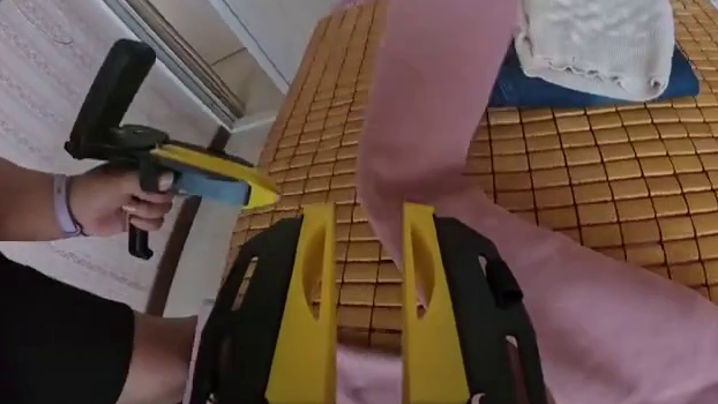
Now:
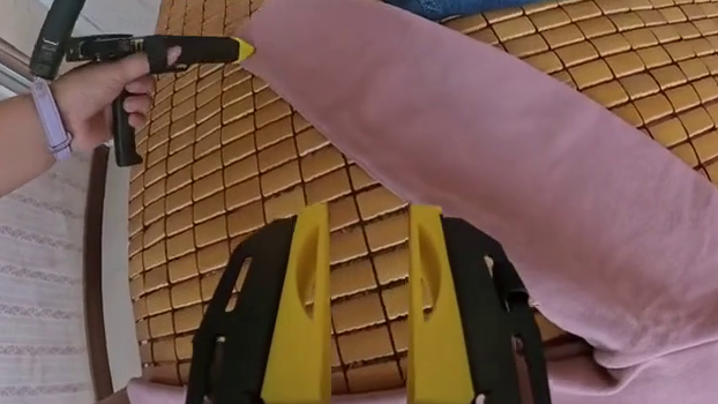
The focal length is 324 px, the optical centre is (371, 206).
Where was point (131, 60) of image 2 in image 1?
moved
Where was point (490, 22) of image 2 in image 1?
[555, 115]
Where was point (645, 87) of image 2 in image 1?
[668, 187]
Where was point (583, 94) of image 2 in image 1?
[610, 185]
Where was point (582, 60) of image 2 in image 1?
[619, 158]
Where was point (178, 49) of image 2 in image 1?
moved
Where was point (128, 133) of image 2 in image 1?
moved
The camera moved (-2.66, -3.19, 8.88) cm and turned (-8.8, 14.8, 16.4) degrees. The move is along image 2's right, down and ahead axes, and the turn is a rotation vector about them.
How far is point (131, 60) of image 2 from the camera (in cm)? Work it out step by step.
Same point in image 1: it moved, so can't triangulate
Depth ≈ 21.1 cm
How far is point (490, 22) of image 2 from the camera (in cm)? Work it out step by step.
Same point in image 1: (555, 115)
Lens distortion: too large to triangulate
Depth ≈ 25.3 cm
